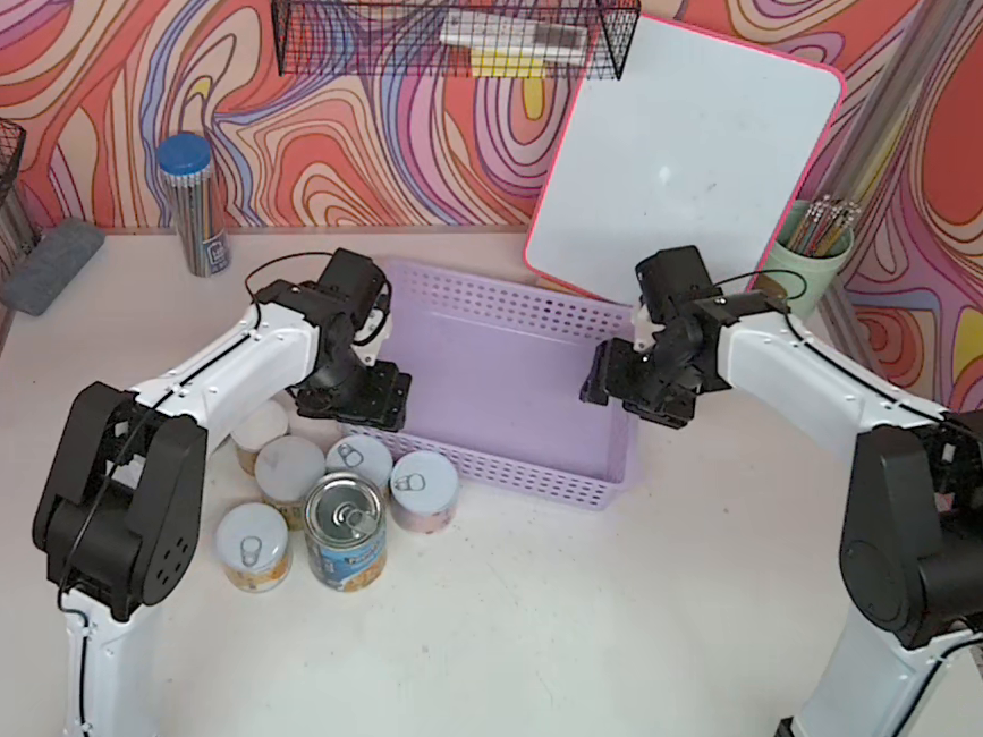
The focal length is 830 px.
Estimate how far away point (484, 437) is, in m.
0.94
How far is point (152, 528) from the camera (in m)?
0.52
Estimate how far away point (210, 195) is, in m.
1.08
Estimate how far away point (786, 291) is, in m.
1.03
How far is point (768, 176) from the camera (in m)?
0.92
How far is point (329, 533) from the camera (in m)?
0.82
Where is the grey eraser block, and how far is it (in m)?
(47, 271), 1.150 m
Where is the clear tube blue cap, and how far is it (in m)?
(184, 155), 1.167 m
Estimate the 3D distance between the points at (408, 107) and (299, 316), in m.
0.52
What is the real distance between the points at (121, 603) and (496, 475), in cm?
49.4
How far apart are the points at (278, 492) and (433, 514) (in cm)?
16.8
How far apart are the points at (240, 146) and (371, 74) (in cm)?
21.6
